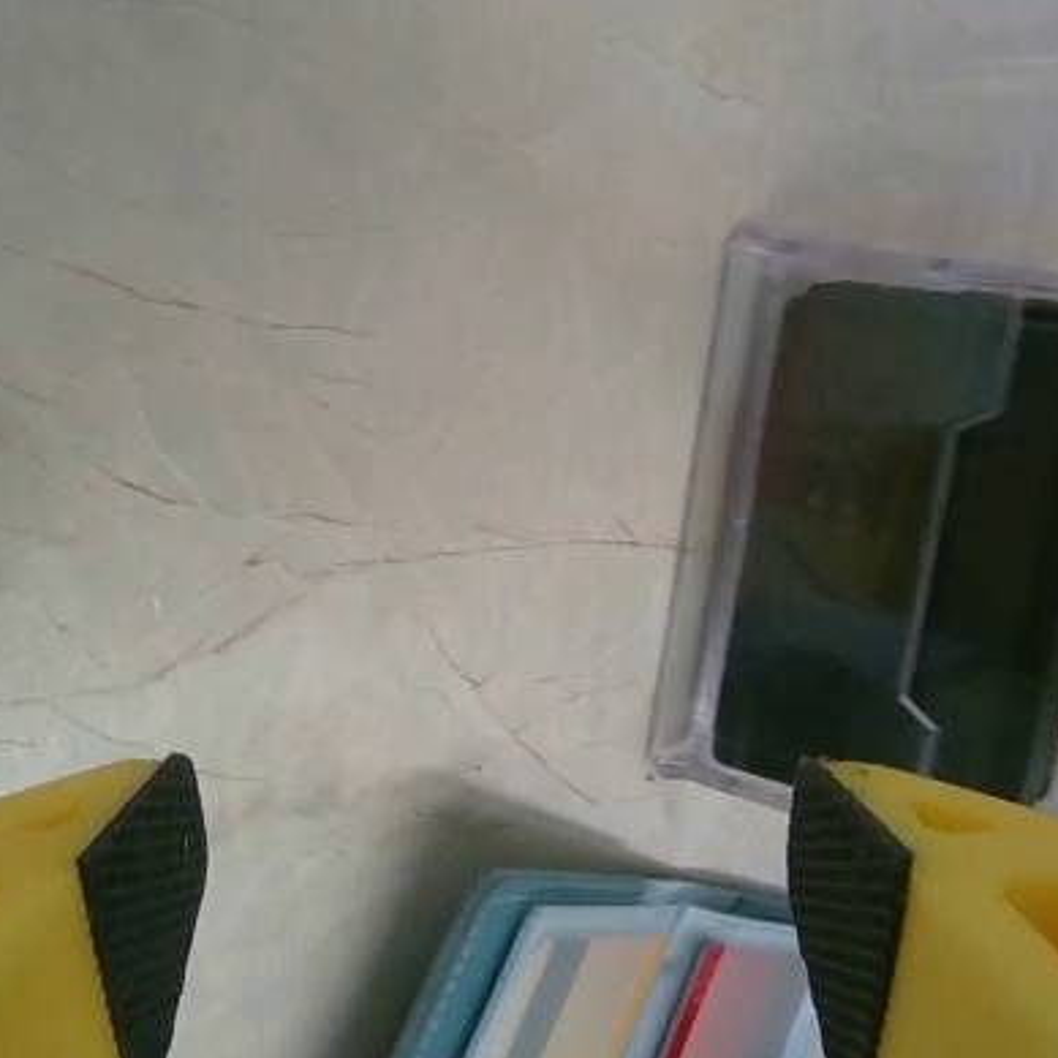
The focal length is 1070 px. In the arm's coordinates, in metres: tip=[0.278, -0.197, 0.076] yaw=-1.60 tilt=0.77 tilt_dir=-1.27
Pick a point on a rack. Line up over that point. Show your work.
Rack: at (722, 548)
Going straight down, the gripper lands at: (173, 613)
Error right in the image ≈ 0.107 m
Error up in the image ≈ -0.016 m, ignoring height (the point only appears above the landing spot because of the viewpoint)
Image right, in the arm's axes = (cos(yaw), sin(yaw)) = (cos(-1.60), sin(-1.60)) = (-0.029, -1.000)
Image up, in the arm's axes = (-sin(yaw), cos(yaw)) = (1.000, -0.029)
Move = error right * image right + error up * image up = 0.107 * (-0.029, -1.000) + (-0.016) * (1.000, -0.029) = (-0.019, -0.107) m
Target = tip + move = (0.278, -0.197) + (-0.019, -0.107) = (0.259, -0.304) m
Distance to move = sqrt((-0.019)^2 + (-0.107)^2) = 0.109 m
Lined up to begin with (within 0.02 m)? 0.109 >= 0.02, so no
